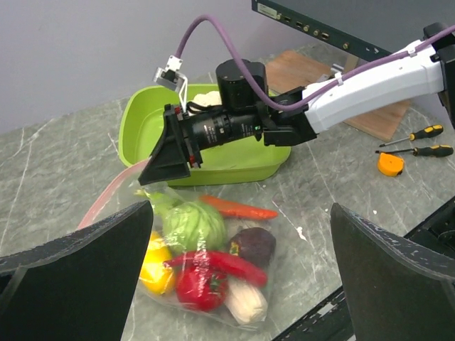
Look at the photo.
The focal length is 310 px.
Should the hand be moved left or right to match up with the bag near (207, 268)? Answer: Hmm, left.
Question for the scene: gripper goes 2 inches ahead in its facing direction — is the yellow fruit still beyond it? Answer: Yes.
Need to know: does aligning with the yellow fruit require a leftward move of the jaws? Answer: Yes.
